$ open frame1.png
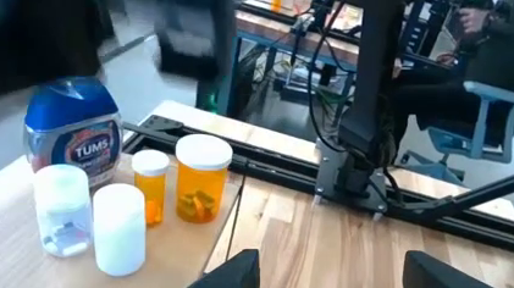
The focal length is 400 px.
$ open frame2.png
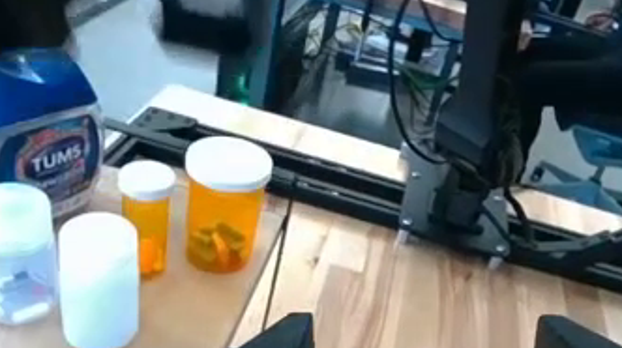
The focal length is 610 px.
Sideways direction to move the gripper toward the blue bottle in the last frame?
left

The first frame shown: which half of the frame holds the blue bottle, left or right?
left

